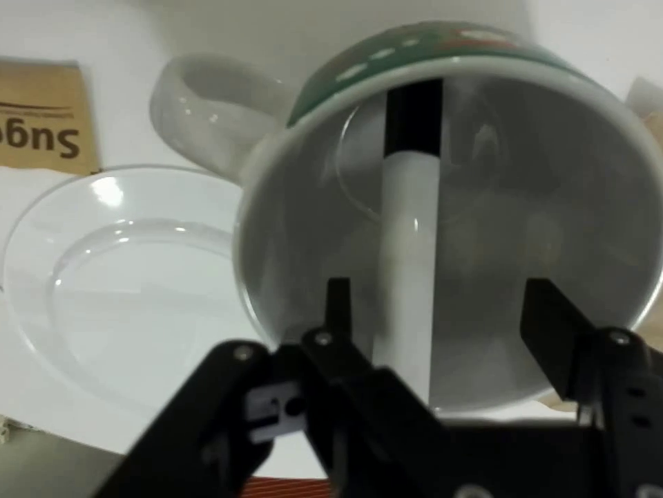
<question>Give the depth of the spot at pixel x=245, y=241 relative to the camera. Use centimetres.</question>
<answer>~12.9 cm</answer>
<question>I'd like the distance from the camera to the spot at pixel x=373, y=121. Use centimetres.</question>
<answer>~19.2 cm</answer>
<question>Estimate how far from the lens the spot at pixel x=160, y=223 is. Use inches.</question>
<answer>~9.0 in</answer>
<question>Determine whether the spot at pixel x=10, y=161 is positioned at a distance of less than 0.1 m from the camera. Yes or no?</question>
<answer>no</answer>
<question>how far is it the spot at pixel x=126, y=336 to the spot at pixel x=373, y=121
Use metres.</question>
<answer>~0.174 m</answer>
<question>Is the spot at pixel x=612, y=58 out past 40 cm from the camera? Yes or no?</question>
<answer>no</answer>
